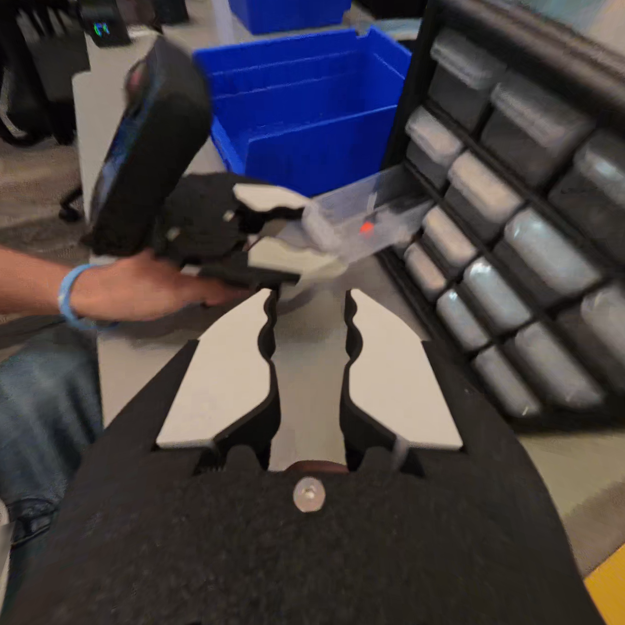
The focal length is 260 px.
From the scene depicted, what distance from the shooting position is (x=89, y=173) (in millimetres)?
381

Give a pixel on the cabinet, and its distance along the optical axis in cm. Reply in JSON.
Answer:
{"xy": [416, 101], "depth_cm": 20.6}

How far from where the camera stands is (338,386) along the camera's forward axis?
0.847 feet

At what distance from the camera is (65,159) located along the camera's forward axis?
1.428 m

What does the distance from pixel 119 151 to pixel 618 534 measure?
434 millimetres

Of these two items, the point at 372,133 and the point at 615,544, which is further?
the point at 372,133

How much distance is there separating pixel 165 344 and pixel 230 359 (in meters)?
0.223

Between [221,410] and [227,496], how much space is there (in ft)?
0.076

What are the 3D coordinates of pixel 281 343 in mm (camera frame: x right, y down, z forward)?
(-32, 32, 276)

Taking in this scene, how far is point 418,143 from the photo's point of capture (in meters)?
0.209

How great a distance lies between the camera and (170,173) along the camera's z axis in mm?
129

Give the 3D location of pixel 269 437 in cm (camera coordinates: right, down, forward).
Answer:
(-1.2, 3.6, 7.5)

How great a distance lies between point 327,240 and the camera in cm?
21.7

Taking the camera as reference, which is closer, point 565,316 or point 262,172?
point 565,316

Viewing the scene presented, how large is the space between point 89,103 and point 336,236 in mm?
582

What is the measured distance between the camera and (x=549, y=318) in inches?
6.77

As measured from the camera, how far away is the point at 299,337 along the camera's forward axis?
0.917ft

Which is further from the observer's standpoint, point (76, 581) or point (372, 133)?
point (372, 133)
